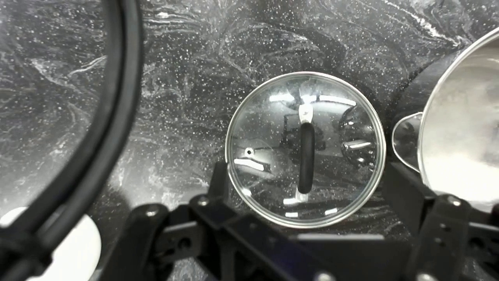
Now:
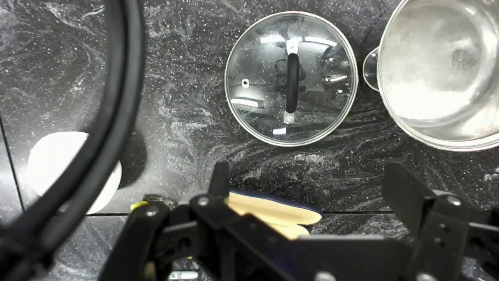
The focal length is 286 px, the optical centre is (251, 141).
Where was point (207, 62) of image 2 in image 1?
[205, 126]
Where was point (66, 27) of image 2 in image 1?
[50, 84]
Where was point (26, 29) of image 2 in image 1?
[8, 86]
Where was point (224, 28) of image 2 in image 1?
[226, 89]
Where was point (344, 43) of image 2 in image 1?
[367, 107]
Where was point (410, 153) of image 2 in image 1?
hidden
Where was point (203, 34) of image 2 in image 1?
[202, 95]
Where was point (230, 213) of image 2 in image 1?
on the gripper
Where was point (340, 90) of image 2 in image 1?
[361, 159]
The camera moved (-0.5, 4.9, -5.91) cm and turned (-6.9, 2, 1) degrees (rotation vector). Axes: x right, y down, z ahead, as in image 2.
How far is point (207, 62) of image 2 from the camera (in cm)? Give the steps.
In image 1: (205, 126)
Lens distortion: small
With the camera's turn undone = (205, 126) rotated by (6.9, -2, -1) degrees = (193, 92)
Shift in y = 92 - 62 = 30 px
Pixels from centre = 92 - 141 = -49 px
Depth = (focal length * move down - pixels from centre * move ahead) / shift = (286 * 4.9 - (-49) * (-5.91)) / 30 = (1401.4 - 289.59) / 30 = 1111.81 / 30 = 37.1 cm
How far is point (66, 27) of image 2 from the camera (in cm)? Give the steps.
In image 1: (50, 84)
Lens distortion: small
With the camera's turn undone = (50, 84) rotated by (6.9, -2, -1) degrees = (27, 49)
Shift in x = 27 - 66 = -39 px
Pixels from centre = 27 - 251 = -224 px
Depth = (focal length * move right - pixels from centre * move ahead) / shift = (286 * (-0.5) - (-224) * (-5.91)) / (-39) = (-143 - 1323.84) / (-39) = -1466.84 / (-39) = 37.6 cm
